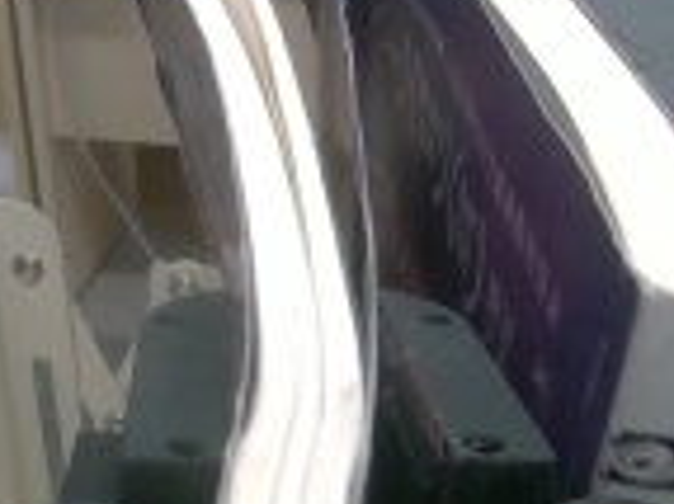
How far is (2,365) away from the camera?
0.307 m

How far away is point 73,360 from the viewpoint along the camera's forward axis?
311 mm

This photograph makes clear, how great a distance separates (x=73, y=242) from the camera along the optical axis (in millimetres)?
1750

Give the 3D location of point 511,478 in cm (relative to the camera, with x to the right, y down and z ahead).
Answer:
(1.2, 1.6, 7.4)

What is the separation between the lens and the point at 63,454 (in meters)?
0.325

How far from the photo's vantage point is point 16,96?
156.8 centimetres

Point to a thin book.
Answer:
[275,327]

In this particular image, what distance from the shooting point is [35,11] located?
1.501 metres

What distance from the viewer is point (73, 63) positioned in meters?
1.540

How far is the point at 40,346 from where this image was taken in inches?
12.09
